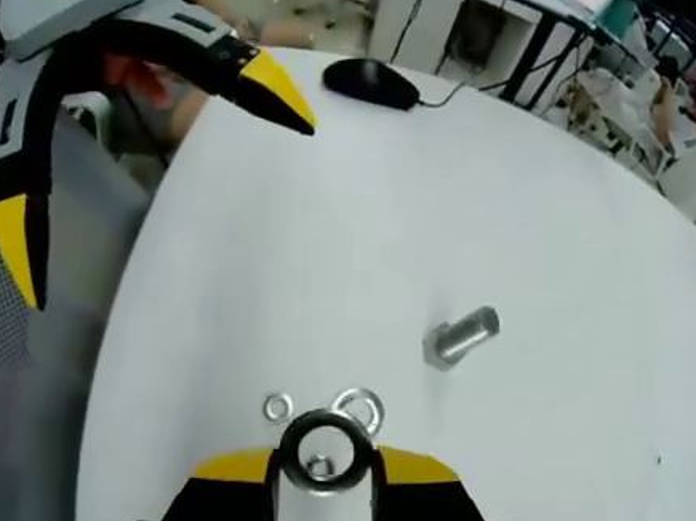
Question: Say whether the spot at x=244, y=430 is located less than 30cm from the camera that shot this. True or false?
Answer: true

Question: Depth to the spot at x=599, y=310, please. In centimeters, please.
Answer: 29.1cm

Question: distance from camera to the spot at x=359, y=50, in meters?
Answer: 1.812m

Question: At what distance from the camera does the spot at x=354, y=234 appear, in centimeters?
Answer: 27.0cm

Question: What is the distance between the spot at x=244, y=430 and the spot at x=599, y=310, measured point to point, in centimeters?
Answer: 36.1cm

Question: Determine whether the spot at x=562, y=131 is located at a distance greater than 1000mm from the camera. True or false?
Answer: false

